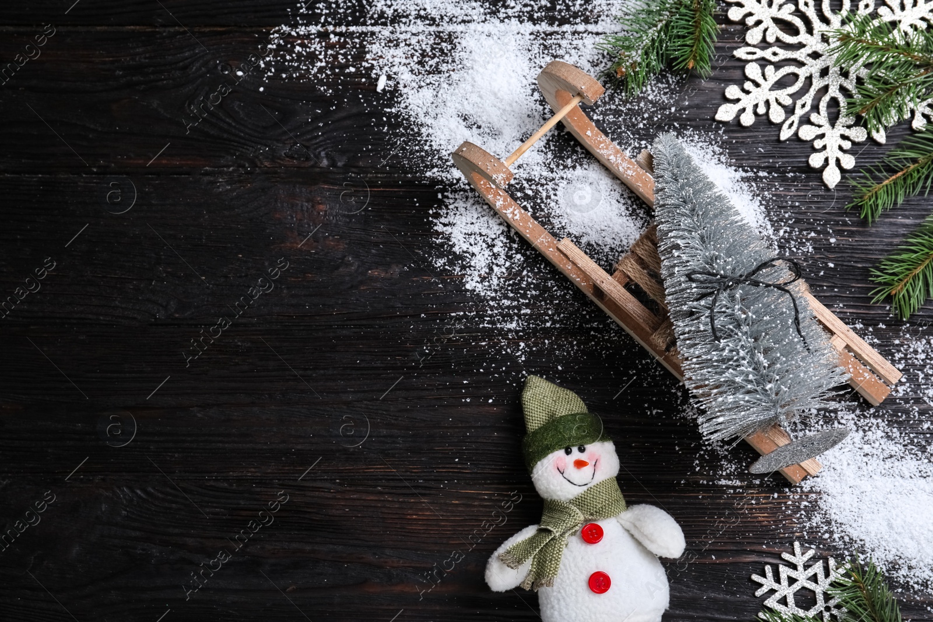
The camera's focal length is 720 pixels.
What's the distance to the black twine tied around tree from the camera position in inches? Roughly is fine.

13

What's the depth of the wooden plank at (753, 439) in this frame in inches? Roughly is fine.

15

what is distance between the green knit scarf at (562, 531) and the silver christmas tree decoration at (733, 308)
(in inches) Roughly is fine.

6

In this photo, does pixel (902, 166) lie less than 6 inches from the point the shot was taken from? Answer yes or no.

no

